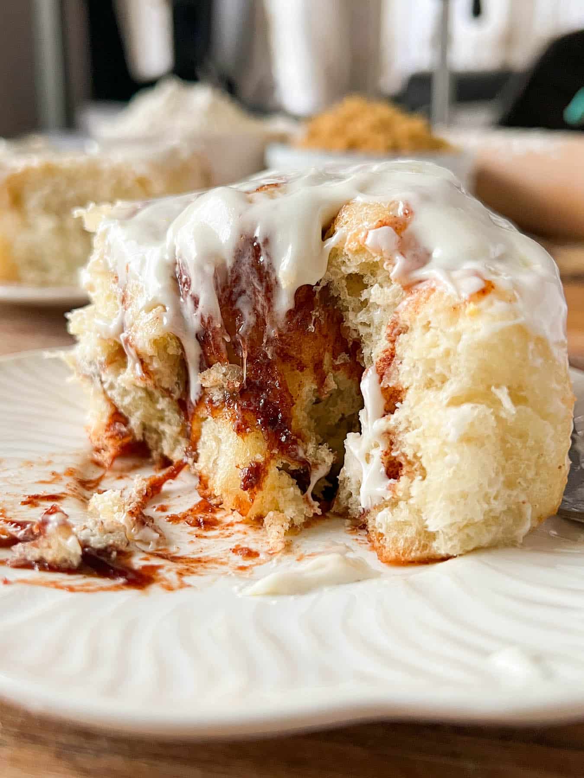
The z-distance from the camera to the brown sugar mound at (370, 129) is 26.8in.
Judging from the image, the brown sugar mound at (370, 129) is about 3.3in long.
